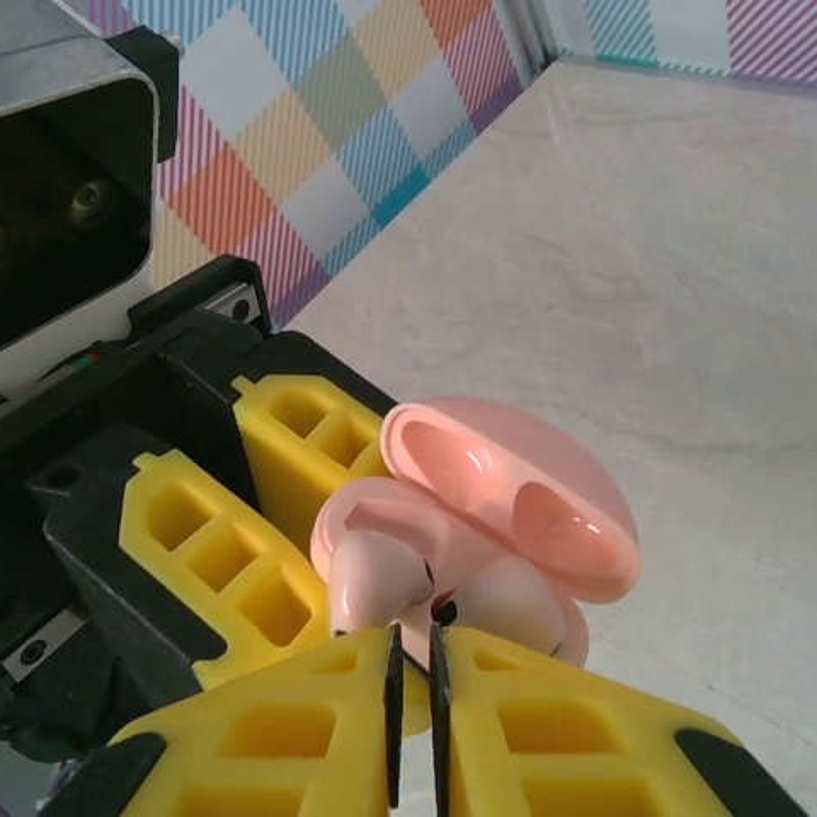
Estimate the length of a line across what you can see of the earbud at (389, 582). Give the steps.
Real size ≈ 1.6 cm
Edges: (329, 582), (433, 582)
Apparent size = 433 - 329 = 104 px
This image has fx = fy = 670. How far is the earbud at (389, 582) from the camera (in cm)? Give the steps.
Distance = focal length · real size / apparent size = 670 · 1.6 / 104 = 10.3 cm
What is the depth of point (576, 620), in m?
0.103
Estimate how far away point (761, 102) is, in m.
0.597
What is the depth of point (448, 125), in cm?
81.3
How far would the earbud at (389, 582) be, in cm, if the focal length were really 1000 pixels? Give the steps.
Distance = focal length · real size / apparent size = 1000 · 1.6 / 104 = 15.4 cm
